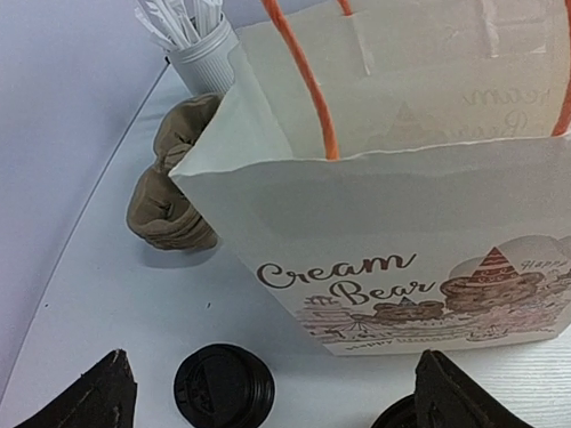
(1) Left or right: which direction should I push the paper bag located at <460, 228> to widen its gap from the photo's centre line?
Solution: right
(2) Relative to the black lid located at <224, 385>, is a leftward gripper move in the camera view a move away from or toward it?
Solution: toward
